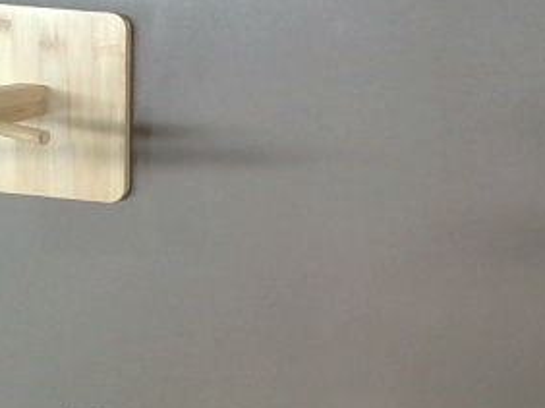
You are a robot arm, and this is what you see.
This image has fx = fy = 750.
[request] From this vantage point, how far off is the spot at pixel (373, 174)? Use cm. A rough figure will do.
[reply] 63
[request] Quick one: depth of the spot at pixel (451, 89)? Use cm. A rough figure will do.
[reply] 60
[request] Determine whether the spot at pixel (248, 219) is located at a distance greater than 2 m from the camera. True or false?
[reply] False
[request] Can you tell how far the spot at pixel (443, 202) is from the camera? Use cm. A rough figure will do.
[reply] 62
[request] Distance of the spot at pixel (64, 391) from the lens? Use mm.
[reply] 733
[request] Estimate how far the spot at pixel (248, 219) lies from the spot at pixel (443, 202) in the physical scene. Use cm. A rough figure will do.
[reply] 17
